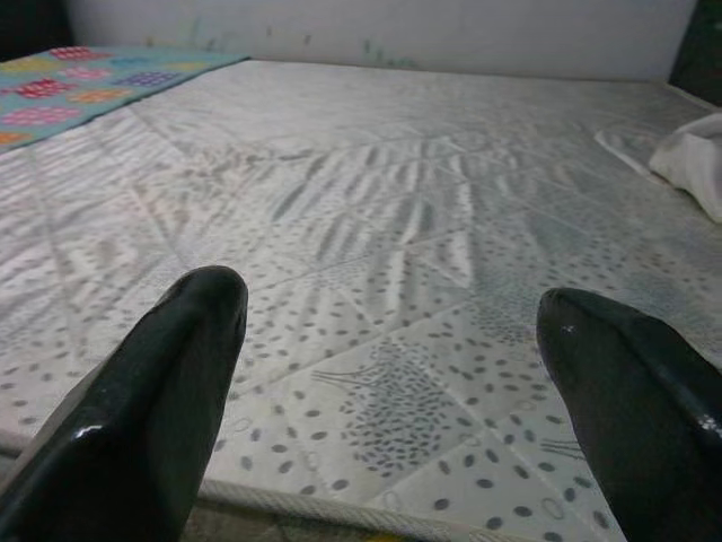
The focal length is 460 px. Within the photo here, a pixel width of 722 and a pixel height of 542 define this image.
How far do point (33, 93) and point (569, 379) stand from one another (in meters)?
1.210

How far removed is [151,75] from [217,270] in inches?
49.35

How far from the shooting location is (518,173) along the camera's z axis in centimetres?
65.6

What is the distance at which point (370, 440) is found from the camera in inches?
10.47

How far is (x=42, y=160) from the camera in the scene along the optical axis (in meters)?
0.647

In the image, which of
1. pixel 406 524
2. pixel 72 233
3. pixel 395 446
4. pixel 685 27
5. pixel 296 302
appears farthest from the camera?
pixel 685 27

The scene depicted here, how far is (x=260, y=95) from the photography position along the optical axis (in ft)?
3.307

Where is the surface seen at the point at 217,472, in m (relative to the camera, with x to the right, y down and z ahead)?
(-0.080, 0.109, 0.246)

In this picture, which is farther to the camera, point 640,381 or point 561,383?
point 561,383

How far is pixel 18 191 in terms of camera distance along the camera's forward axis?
55.4cm

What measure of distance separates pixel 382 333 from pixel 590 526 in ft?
0.567

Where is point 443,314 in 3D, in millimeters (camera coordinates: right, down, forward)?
(63, 35, 369)

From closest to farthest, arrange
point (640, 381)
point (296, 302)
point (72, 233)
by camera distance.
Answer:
point (640, 381)
point (296, 302)
point (72, 233)

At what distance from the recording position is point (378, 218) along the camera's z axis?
20.09 inches

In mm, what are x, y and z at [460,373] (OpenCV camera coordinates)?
(65, 70, 314)

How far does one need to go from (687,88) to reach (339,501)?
1.337m

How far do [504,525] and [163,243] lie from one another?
38.1cm

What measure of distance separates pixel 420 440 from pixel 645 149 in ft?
2.447

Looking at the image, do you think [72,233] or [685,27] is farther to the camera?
[685,27]

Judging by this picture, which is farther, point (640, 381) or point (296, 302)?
point (296, 302)

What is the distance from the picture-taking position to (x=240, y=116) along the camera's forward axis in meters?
0.851

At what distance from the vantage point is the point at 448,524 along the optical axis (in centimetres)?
22.7

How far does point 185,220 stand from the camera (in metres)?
0.491
